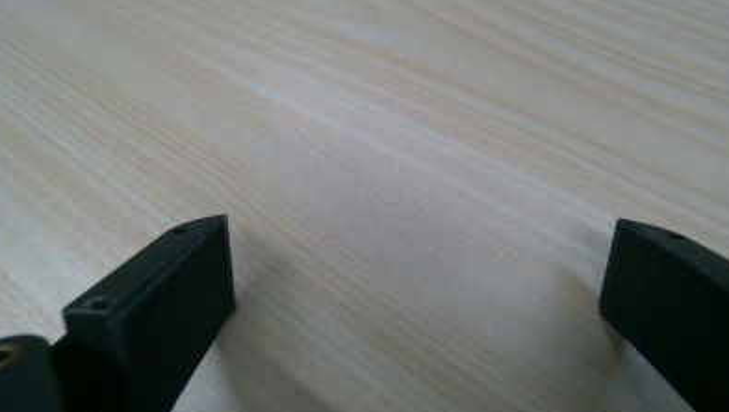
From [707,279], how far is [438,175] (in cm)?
6.7

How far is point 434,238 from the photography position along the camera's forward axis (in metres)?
0.107

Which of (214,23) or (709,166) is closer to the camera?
(709,166)

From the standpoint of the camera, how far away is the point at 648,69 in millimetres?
132

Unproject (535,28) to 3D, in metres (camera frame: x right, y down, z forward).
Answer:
(0.062, -0.064, 0.142)

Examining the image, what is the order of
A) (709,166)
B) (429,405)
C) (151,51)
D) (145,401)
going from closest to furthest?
(145,401)
(429,405)
(709,166)
(151,51)

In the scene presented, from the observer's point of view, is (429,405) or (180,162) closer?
(429,405)

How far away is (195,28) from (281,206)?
0.268 feet

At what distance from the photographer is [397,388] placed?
91mm

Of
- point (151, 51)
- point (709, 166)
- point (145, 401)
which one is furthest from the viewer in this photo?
point (151, 51)

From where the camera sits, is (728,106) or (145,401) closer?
(145,401)

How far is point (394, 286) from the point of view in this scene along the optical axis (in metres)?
0.101

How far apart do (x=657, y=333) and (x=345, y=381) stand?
0.206 ft

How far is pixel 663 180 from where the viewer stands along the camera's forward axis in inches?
4.42

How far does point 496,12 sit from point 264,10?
0.086 meters

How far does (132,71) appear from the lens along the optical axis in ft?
0.450

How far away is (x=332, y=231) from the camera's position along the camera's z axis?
109mm

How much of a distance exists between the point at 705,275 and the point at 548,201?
0.171ft

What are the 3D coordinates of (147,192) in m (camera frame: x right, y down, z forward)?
(-0.062, -0.004, 0.116)

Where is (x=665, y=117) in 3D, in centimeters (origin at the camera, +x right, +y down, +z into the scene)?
(9.4, -2.8, 12.3)

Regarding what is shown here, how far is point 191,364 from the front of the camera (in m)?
0.072

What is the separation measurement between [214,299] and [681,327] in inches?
3.25

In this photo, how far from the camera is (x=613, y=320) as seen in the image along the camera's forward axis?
0.093 m
